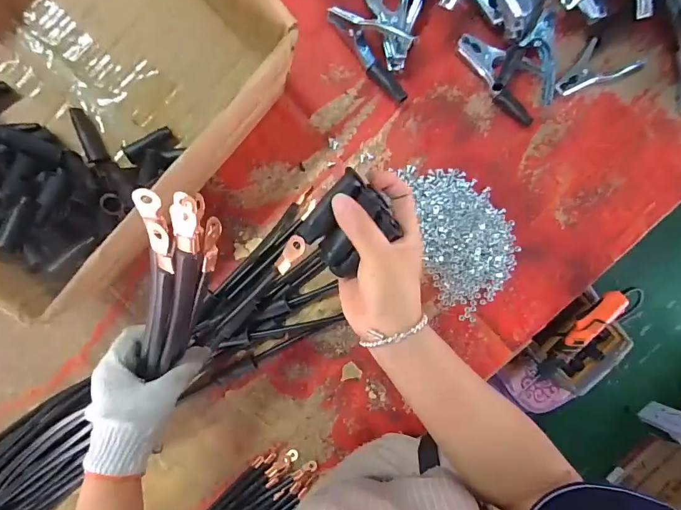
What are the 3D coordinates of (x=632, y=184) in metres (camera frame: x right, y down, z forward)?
(0.426, -0.098, 0.604)

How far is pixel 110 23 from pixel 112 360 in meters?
0.409

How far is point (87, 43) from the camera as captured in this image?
1.691ft

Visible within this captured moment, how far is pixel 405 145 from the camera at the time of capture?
1.939 feet

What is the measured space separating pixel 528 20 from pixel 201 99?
454 millimetres

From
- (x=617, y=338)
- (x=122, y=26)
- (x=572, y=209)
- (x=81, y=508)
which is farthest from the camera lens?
(x=617, y=338)

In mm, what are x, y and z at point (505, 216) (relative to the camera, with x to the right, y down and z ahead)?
(237, -52, 592)

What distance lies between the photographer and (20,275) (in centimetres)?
44.3

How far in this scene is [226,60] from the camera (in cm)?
54.9

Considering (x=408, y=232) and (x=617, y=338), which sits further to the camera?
(x=617, y=338)

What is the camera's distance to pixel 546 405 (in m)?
0.920

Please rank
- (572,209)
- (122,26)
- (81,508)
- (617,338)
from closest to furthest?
(81,508) → (122,26) → (572,209) → (617,338)

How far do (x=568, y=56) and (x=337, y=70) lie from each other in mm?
330

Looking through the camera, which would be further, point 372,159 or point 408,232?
point 372,159

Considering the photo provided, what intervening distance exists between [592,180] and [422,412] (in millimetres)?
462

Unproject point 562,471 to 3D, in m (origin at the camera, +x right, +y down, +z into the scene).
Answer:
(0.183, 0.179, 0.316)

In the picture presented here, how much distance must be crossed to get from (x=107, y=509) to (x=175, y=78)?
0.485 metres

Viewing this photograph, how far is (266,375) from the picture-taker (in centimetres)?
56.0

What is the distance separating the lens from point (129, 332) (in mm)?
363

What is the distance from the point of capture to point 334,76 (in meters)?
0.594

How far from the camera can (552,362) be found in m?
0.843

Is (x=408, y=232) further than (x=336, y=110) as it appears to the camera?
No

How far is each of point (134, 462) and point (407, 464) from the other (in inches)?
11.37
